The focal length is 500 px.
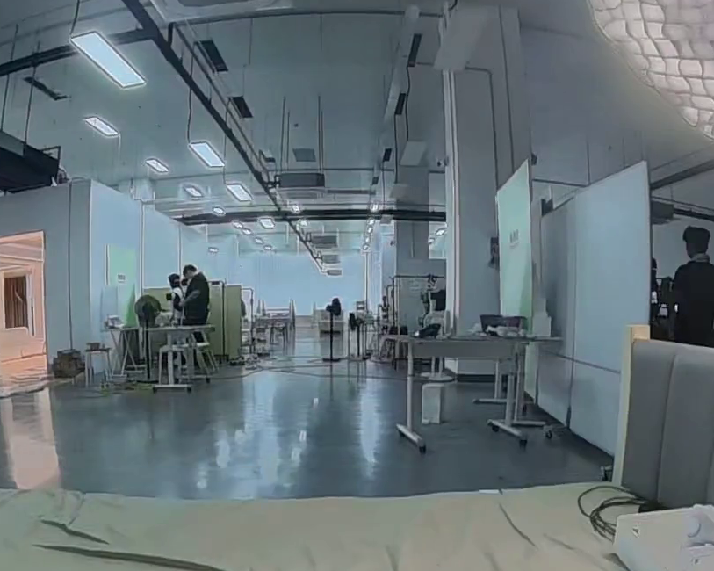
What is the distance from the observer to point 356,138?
8.12 meters

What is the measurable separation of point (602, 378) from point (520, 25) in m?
5.54

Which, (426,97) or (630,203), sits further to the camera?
(426,97)

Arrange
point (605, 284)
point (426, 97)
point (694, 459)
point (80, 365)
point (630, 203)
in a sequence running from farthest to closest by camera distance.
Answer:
point (426, 97) > point (80, 365) > point (605, 284) > point (630, 203) > point (694, 459)

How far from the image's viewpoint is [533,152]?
6.56 m

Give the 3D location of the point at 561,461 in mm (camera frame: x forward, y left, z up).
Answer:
(2837, -1304, -1039)

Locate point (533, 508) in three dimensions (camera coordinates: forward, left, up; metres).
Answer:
(0.937, -0.381, -0.448)

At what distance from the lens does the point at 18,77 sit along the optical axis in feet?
18.72

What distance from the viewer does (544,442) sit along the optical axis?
3312 mm

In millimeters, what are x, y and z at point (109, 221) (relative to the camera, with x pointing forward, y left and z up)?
(7013, 3674, 1114)

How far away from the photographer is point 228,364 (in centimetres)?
663.3

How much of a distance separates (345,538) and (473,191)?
578.7 cm

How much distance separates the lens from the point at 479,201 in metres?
6.14

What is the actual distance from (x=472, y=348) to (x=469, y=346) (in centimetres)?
4.0

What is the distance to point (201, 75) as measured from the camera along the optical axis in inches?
260.55

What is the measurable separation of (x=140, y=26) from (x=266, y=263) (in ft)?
12.44

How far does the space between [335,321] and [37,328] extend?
4681 millimetres

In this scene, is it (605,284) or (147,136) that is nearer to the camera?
(605,284)

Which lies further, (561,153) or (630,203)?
(561,153)

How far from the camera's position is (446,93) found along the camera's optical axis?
21.032 feet

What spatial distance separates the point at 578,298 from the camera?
3.49m

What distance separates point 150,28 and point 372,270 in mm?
4340

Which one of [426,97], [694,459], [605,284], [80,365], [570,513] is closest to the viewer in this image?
[694,459]
